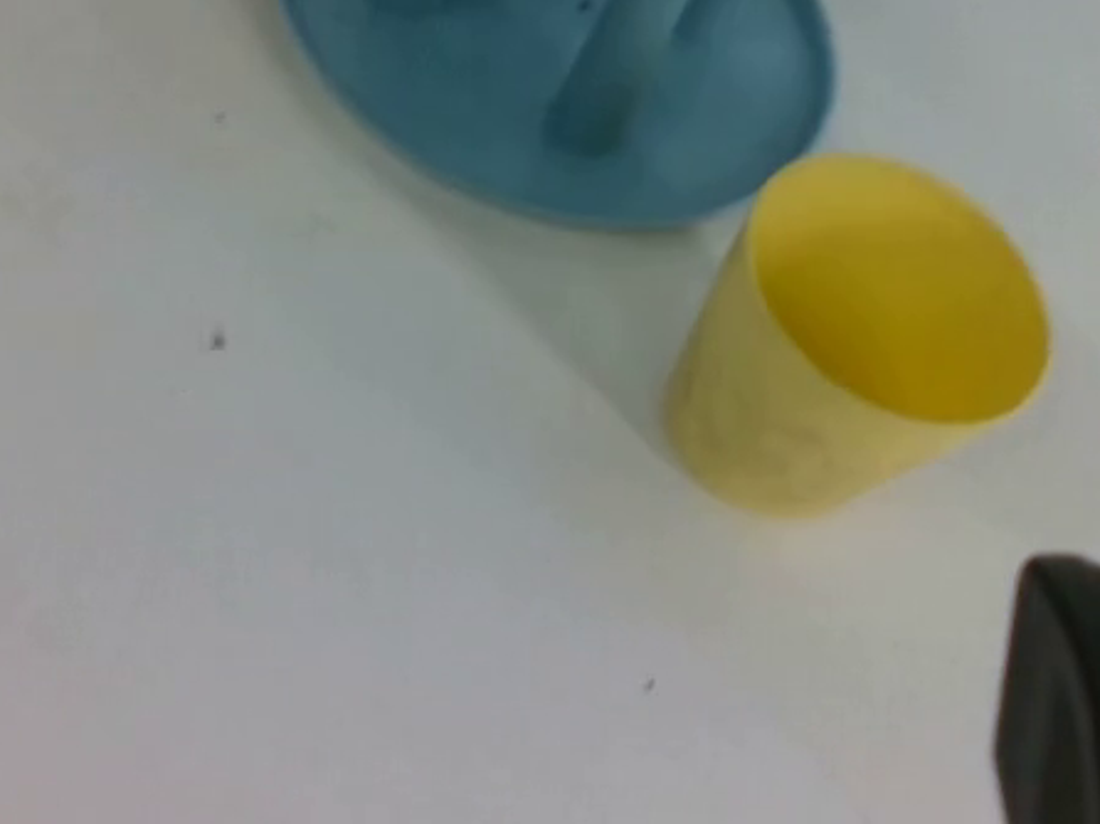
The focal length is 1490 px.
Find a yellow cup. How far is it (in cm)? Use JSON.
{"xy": [871, 329], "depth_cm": 40.8}
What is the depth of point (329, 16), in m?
0.460
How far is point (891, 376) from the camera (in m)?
0.407
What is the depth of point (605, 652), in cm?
37.7
